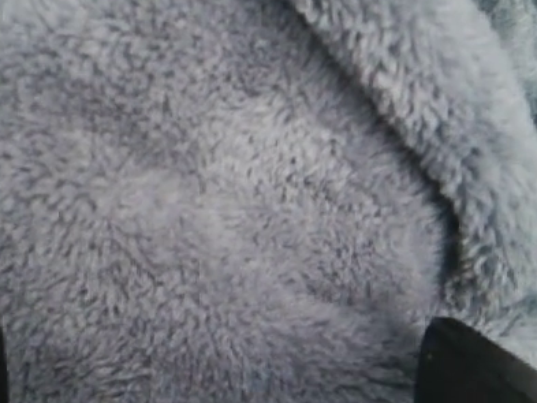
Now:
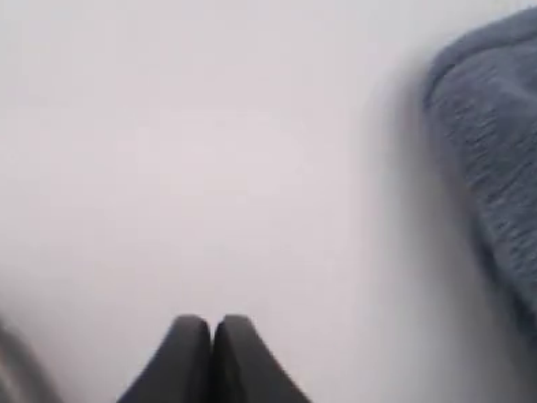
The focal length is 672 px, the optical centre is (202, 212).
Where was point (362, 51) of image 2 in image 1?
out of view
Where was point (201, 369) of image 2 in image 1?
on the gripper
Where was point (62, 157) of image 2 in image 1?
out of view
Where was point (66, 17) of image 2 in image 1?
out of view
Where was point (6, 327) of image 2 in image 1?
out of view
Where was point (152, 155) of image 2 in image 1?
out of view
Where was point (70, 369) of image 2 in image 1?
out of view
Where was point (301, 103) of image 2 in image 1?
out of view
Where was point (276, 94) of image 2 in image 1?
out of view
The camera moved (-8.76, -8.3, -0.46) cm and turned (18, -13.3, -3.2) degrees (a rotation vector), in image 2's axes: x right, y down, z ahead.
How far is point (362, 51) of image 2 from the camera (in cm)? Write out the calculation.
In image 1: out of view, so can't triangulate
Estimated depth ≈ 25.9 cm
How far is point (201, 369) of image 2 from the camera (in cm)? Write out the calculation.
In image 1: it moves with the camera, so can't triangulate
Estimated depth ≈ 9.7 cm
